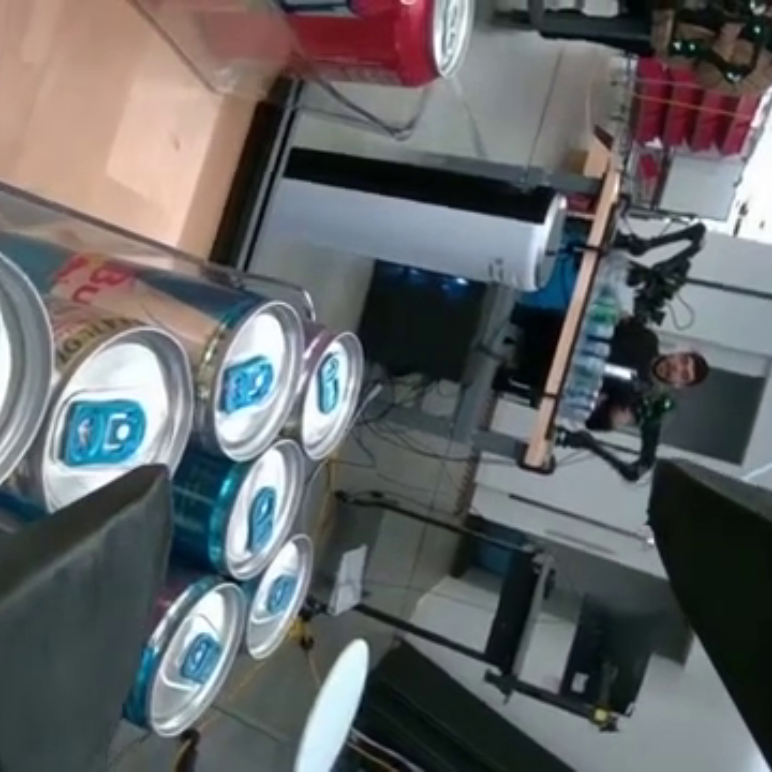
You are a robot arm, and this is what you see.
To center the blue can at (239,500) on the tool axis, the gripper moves 45 mm left and 62 mm down.
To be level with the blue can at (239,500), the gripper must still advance 107 mm.
